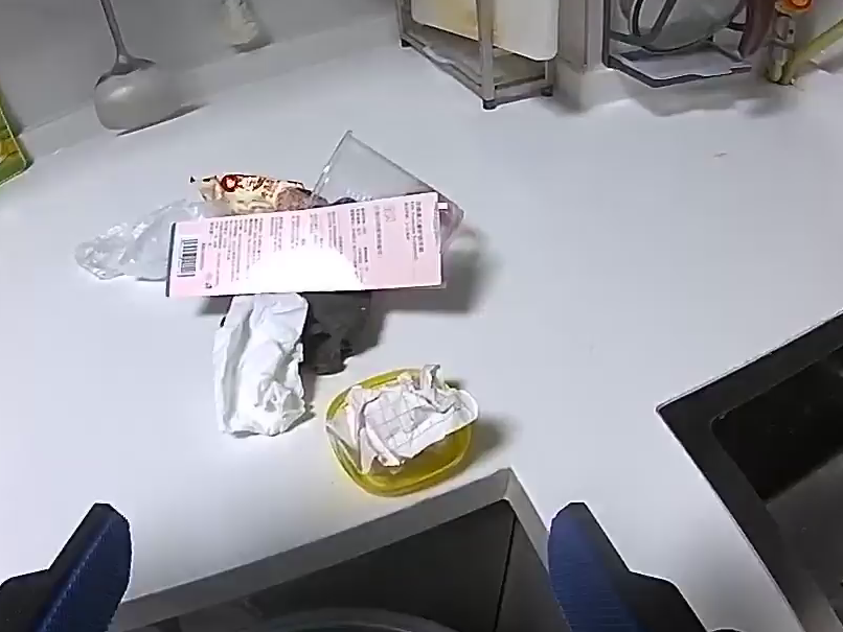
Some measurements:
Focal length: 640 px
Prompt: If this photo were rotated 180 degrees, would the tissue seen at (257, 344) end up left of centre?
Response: no

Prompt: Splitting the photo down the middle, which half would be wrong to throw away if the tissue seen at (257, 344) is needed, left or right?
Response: left

